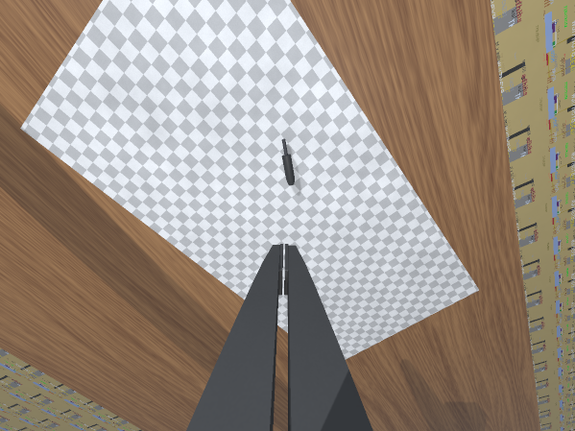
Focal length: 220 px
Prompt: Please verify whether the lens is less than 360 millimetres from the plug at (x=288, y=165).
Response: Yes

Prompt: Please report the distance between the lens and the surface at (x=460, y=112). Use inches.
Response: The estimated depth of the surface at (x=460, y=112) from the camera is 9.4 inches.

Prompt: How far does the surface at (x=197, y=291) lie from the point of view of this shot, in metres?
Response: The range from the camera to the surface at (x=197, y=291) is 0.345 metres.

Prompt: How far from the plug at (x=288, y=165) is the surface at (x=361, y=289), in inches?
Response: The direct distance between the surface at (x=361, y=289) and the plug at (x=288, y=165) works out to 9.0 inches.

